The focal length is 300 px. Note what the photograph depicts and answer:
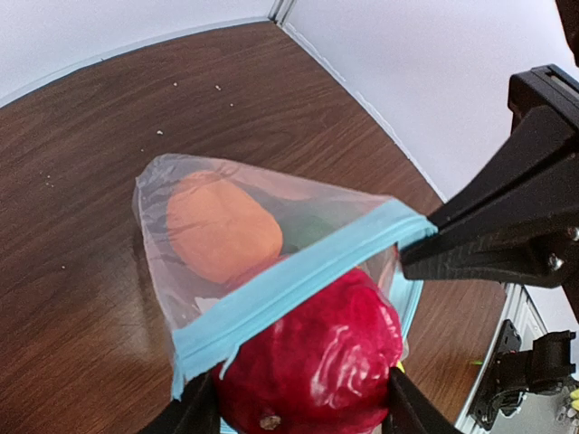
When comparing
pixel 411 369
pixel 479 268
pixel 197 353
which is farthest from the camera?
pixel 411 369

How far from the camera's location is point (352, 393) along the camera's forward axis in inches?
2.84

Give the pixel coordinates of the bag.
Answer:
(158, 240)

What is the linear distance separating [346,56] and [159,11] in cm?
33.9

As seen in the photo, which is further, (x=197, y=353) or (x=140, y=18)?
(x=140, y=18)

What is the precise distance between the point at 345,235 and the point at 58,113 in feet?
1.23

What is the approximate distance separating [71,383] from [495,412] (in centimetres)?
55.8

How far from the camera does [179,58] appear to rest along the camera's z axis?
37.2 cm

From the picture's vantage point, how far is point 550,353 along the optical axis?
295mm

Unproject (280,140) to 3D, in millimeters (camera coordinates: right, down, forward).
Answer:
(-21, -111, 385)

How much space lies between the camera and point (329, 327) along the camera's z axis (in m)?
0.08

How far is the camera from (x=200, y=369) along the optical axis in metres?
0.07

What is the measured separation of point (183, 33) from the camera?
397 millimetres

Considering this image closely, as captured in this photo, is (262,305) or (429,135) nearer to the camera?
(262,305)

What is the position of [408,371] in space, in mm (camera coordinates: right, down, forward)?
(137, 179, 330)

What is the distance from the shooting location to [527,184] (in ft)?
0.25

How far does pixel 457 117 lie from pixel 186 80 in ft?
1.39

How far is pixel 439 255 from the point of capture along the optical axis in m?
0.09
